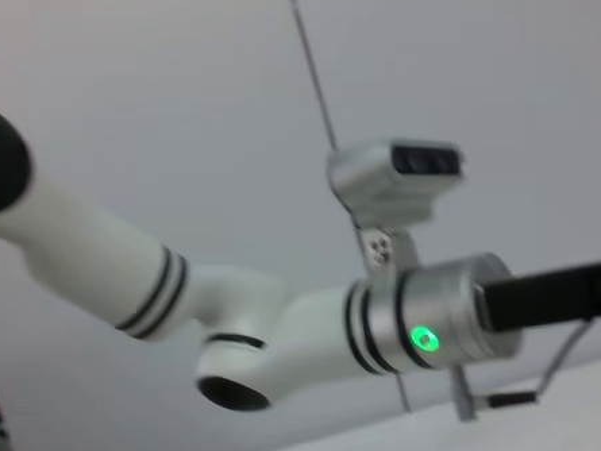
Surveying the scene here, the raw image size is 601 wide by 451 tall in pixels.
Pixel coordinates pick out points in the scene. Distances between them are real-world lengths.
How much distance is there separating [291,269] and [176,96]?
20.2 cm

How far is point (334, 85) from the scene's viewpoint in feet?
2.64

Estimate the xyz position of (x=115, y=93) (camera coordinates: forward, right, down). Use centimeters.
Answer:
(79.1, -17.6, -12.5)

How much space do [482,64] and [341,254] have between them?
236mm

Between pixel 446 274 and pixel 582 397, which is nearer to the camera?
pixel 446 274

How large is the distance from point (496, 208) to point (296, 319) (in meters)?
0.34

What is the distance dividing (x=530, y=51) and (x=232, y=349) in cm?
45.3

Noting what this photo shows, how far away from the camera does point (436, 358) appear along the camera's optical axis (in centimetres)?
50.1

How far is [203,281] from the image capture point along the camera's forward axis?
575 millimetres

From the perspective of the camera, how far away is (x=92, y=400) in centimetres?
83.6

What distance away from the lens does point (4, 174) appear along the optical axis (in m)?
0.47

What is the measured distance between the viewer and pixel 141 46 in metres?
0.79

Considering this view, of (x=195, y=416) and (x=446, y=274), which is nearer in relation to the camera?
(x=446, y=274)

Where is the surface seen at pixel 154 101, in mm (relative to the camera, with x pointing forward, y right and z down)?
(794, -140, -119)

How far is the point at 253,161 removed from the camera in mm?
805

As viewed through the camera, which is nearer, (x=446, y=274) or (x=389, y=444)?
(x=446, y=274)

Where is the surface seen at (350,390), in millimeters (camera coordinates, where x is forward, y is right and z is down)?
(847, 52, 173)

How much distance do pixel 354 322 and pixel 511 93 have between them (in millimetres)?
394

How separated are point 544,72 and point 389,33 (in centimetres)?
16.2

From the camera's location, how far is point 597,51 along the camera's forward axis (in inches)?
32.42

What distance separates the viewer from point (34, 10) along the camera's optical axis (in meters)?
0.78
